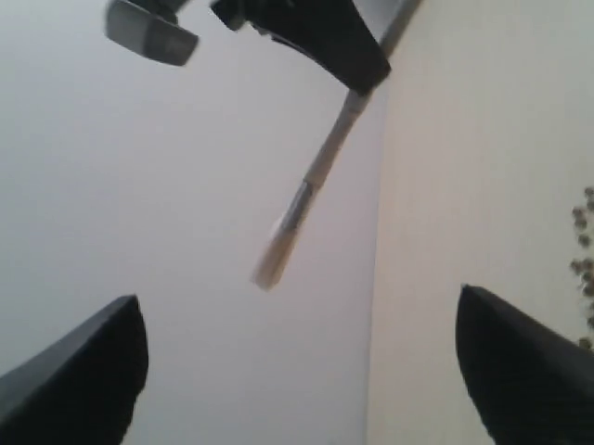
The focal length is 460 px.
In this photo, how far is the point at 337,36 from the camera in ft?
0.567

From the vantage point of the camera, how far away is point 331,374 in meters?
0.550

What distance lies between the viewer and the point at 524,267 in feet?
1.268

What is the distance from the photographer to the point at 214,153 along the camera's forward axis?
2.007 feet

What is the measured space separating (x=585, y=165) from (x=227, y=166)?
40.4 cm

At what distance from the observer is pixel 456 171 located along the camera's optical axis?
53.1 centimetres

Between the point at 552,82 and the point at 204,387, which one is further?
the point at 204,387

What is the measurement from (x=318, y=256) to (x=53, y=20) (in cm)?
45.9

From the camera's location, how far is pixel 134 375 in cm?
10.9

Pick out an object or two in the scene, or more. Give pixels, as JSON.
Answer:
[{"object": "distant brush", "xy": [306, 199]}]

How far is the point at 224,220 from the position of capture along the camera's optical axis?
0.570 meters

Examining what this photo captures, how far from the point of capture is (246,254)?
22.10 inches

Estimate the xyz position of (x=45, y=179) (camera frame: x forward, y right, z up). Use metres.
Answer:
(0.490, -0.266, 0.024)

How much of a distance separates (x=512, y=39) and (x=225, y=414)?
0.509 meters

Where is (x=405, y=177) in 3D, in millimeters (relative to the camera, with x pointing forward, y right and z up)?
(650, 156, 35)

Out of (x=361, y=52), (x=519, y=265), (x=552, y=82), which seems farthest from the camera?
(x=552, y=82)

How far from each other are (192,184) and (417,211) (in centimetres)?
28.7

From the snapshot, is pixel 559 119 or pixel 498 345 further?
pixel 559 119
